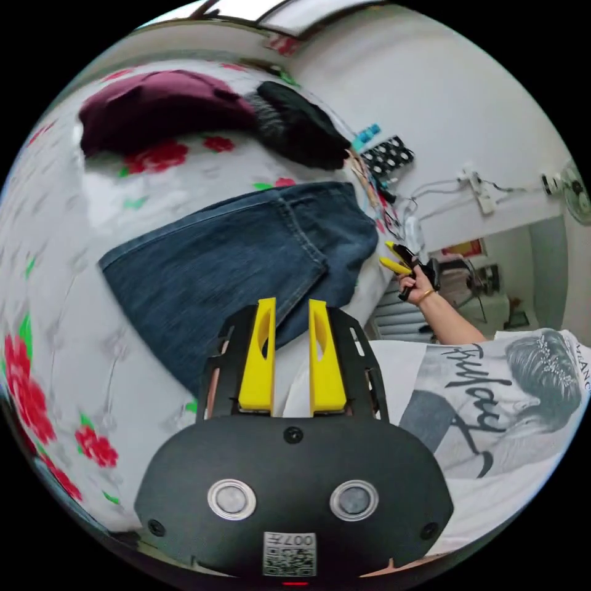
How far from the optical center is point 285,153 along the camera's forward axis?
0.389m

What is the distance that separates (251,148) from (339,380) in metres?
0.534

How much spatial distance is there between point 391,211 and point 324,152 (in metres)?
0.682

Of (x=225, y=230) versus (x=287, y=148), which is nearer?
(x=225, y=230)

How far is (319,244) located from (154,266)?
1.037 feet

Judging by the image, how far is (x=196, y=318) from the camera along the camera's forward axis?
0.660ft

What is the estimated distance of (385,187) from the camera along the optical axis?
87.4cm

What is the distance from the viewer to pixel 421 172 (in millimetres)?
755

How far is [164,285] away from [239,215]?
6.50 inches

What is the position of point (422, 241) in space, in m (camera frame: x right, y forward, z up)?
(0.885, 0.991, 0.417)

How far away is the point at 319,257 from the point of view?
13.57 inches

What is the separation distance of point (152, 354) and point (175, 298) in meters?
0.084

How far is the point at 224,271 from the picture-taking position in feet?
0.776

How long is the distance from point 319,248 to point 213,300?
0.826 ft

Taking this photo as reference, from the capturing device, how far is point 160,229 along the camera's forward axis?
183mm

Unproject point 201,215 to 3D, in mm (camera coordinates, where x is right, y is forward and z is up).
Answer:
(-148, 223, 131)

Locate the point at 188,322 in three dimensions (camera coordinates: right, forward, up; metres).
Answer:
(-0.138, 0.193, -0.027)

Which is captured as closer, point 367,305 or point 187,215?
point 187,215

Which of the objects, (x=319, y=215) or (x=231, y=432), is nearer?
(x=231, y=432)

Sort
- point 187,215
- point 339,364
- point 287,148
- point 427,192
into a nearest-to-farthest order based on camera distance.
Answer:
point 339,364 → point 187,215 → point 287,148 → point 427,192

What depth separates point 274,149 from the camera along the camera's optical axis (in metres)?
0.373

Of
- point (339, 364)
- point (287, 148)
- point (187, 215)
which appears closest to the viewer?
point (339, 364)

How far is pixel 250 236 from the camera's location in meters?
0.272
